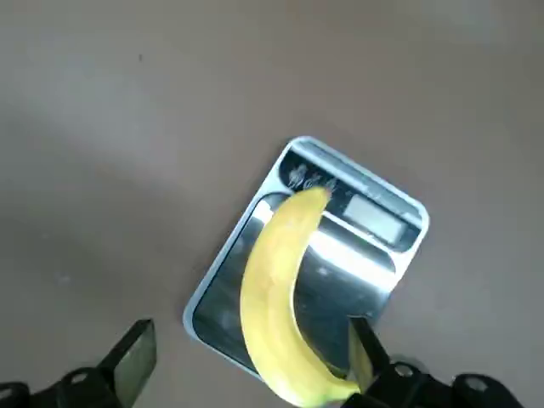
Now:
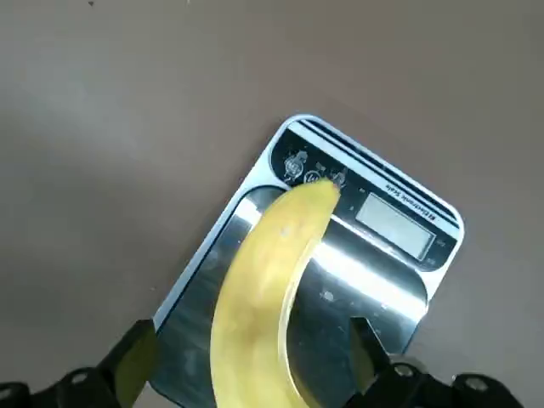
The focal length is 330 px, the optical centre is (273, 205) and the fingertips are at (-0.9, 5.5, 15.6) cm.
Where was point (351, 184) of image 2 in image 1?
[341, 188]
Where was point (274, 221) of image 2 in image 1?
[281, 218]
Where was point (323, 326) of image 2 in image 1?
[319, 294]
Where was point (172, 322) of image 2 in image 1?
[211, 291]
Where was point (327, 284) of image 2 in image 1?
[321, 262]
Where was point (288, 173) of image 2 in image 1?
[292, 182]
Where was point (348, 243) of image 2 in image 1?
[337, 233]
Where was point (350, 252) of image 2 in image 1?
[339, 240]
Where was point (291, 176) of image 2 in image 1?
[295, 184]
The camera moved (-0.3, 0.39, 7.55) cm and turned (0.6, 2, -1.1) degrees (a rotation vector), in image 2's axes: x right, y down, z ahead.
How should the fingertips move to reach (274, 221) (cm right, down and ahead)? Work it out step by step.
Match in image 1: (281, 218)
Lens distortion: small
Corrected for the turn = (281, 218) rotated by (-0.6, -2, 1.1) degrees = (269, 222)
Shift in x = 269 - 274 = -5 px, too small to triangulate
Depth by eye ≈ 17.9 cm
Right of the camera = (x - centre x) × depth / focal length = (274 - 273) × 17.9 / 330 = 0.1 cm
Down from the camera = (y - centre y) × depth / focal length = (221 - 205) × 17.9 / 330 = 0.9 cm
Offset = (right, down, depth) - fingertips = (0.1, 0.9, 17.9) - (-0.9, 5.5, 15.6) = (1.0, -4.6, 2.3) cm
Between the fingers? no
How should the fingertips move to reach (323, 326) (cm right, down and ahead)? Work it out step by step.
Match in image 1: (319, 294)
Lens distortion: small
Corrected for the turn = (319, 294) rotated by (-0.6, -2, 1.1) degrees = (306, 298)
Shift in y = 298 - 326 = -28 px
Pixels from centre = 298 - 205 = 93 px
Depth = (focal length × move down - pixels from centre × move ahead) / shift = (330 × 0.39 - 93 × 7.55) / (-28) = (128.7 - 702.15) / (-28) = -573.45 / (-28) = 20.5 cm
Right of the camera = (x - centre x) × depth / focal length = (323 - 273) × 20.5 / 330 = 3.1 cm
Down from the camera = (y - centre y) × depth / focal length = (326 - 205) × 20.5 / 330 = 7.5 cm
Offset = (right, down, depth) - fingertips = (3.1, 7.5, 20.5) - (-0.9, 5.5, 15.6) = (4.0, 2.0, 4.9) cm
Between the fingers? no
